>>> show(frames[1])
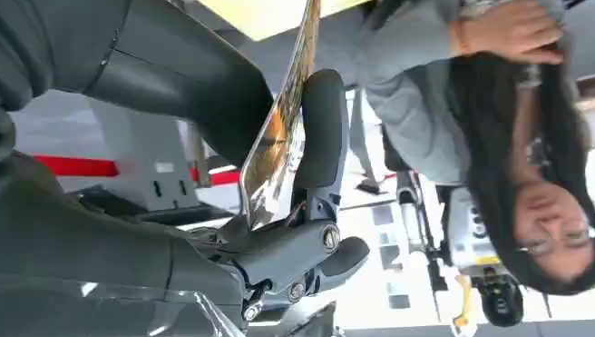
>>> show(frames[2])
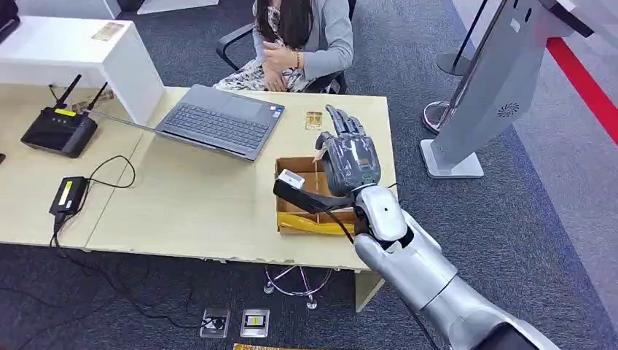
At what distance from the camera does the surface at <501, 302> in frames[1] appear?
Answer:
1.75 metres.
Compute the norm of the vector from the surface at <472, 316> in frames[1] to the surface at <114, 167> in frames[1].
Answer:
1.55 metres.
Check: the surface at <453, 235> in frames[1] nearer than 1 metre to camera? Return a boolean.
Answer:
False
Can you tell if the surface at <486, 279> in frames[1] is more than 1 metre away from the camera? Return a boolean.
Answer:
True
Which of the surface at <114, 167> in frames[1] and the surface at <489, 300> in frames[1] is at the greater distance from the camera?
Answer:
The surface at <489, 300> in frames[1].
